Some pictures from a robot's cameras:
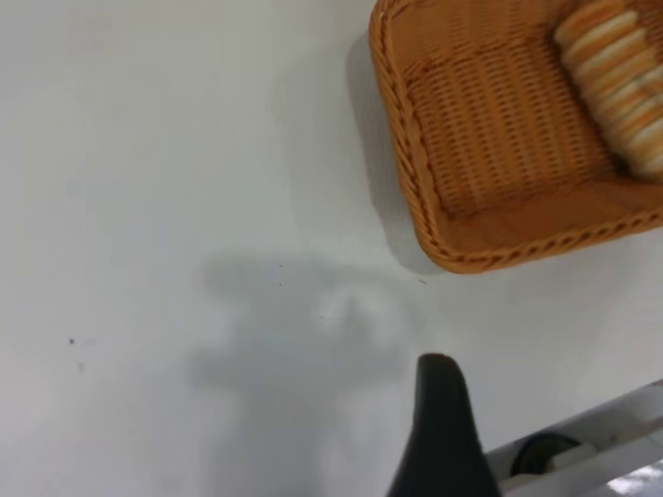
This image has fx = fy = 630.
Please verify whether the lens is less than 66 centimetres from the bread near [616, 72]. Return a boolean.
True
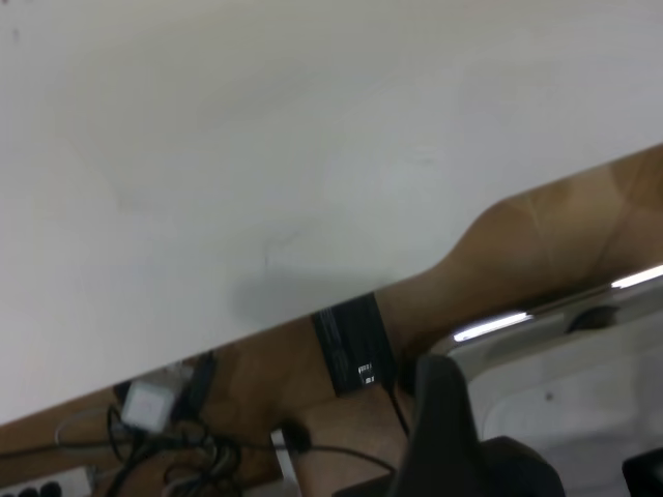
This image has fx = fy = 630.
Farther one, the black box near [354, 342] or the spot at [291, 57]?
The black box near [354, 342]
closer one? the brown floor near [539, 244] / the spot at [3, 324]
The spot at [3, 324]
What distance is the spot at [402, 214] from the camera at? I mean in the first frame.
51.3 centimetres
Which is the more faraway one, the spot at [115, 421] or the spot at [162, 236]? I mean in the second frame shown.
The spot at [115, 421]
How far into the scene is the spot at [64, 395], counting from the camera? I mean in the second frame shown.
37.2 centimetres
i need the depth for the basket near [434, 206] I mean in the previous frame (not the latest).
46.5 centimetres
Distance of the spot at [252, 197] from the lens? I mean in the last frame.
37.3 centimetres
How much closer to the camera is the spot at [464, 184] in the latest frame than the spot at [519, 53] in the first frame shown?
13.1 centimetres
